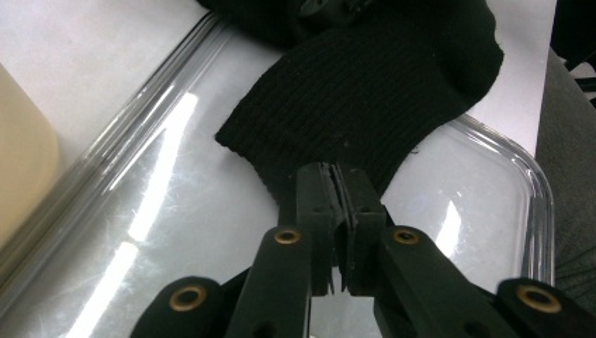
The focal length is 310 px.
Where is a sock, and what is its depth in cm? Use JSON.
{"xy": [366, 90], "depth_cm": 11.7}
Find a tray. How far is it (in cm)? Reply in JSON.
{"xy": [492, 211], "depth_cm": 15.5}
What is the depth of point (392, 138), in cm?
12.2
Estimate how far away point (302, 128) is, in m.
0.102
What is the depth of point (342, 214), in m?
0.077
